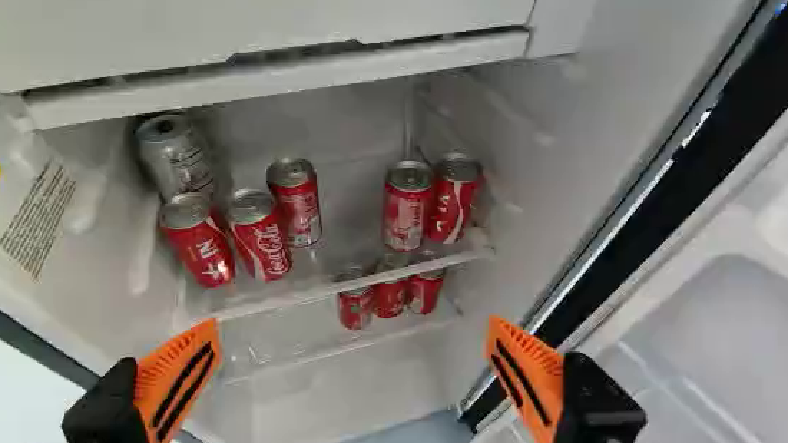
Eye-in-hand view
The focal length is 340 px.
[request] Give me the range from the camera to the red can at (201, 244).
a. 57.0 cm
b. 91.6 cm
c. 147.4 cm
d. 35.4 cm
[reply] d
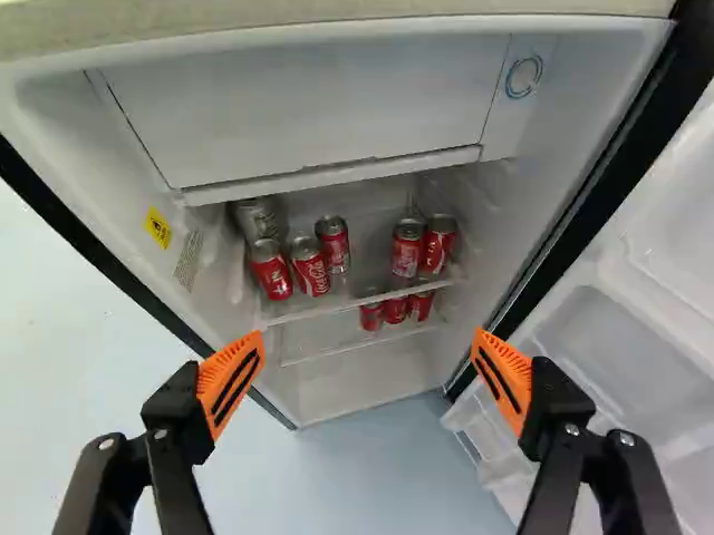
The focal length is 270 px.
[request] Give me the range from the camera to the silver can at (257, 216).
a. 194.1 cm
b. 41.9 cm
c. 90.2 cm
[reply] b
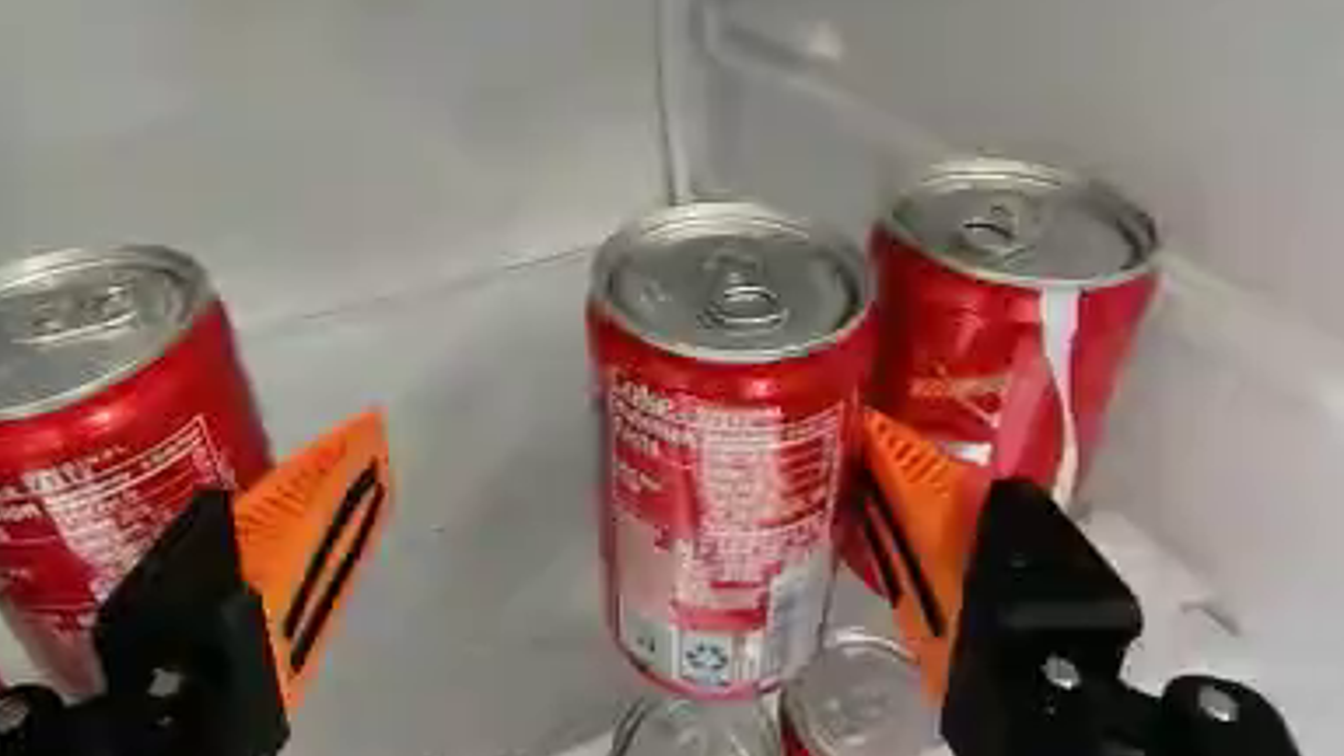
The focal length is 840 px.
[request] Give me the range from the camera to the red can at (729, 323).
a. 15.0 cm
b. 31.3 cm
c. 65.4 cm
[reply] a
